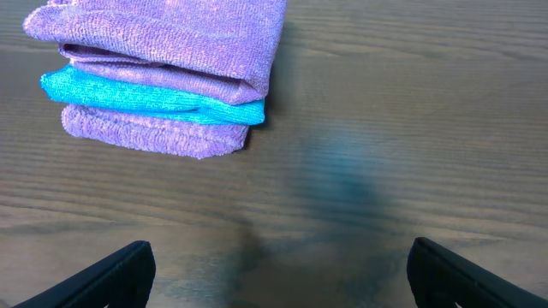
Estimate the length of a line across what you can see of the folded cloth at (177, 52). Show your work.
Real size: about 14.1 cm
Edge pixels: (61, 52), (274, 52)
Size in pixels = 274 - 61 = 213 px
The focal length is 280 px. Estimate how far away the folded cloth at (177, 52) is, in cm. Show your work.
Distance from the camera = focal length * real size / size in pixels = 280 * 14.1 / 213 = 18.5 cm
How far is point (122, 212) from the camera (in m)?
0.20
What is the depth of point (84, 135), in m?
0.23
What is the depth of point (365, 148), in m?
0.22
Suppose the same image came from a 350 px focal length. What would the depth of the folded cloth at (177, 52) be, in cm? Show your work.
Distance from the camera = focal length * real size / size in pixels = 350 * 14.1 / 213 = 23.2 cm
